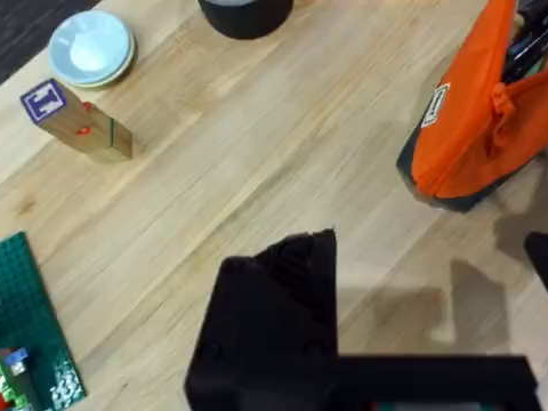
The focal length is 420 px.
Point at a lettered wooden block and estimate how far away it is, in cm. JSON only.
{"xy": [73, 118], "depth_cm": 32.0}
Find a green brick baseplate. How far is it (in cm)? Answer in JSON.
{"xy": [21, 314], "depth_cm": 35.7}
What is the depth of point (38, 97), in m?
0.309
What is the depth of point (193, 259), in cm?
36.5
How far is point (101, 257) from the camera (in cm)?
37.0
